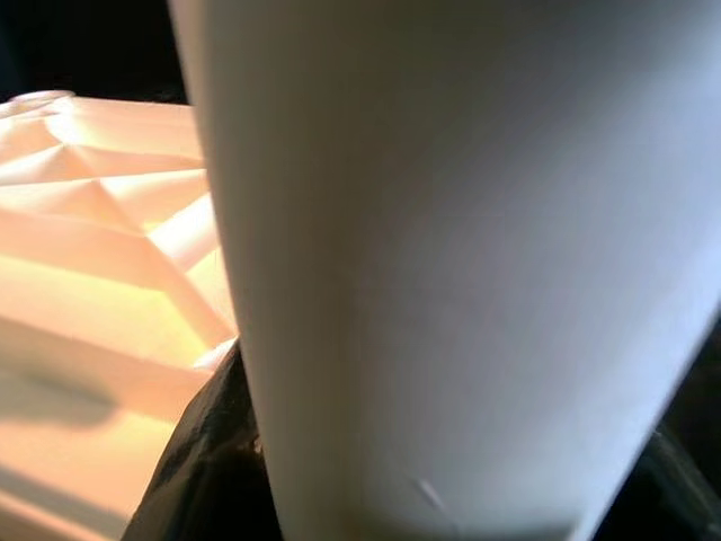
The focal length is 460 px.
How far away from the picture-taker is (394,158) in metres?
0.044

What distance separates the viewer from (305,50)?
4.3 centimetres

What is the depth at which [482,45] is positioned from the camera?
0.040m

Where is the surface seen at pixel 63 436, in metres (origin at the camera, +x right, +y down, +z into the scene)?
(-0.087, 0.050, 0.133)

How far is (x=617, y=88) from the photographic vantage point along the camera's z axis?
0.137ft

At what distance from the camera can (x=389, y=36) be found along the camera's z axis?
41 millimetres

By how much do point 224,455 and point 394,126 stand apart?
0.045 metres

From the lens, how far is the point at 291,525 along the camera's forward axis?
0.062m

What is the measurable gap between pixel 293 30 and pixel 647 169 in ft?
0.120

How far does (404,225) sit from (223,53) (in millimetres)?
25

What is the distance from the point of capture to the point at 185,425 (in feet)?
0.206

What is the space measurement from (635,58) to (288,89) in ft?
0.105

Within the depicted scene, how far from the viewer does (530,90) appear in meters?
0.042

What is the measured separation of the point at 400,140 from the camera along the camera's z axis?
4.4 centimetres

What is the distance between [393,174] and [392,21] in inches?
0.53

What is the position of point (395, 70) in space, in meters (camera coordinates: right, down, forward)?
(0.003, -0.018, 0.042)

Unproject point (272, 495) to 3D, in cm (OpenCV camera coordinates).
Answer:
(-1.2, 3.1, 6.0)
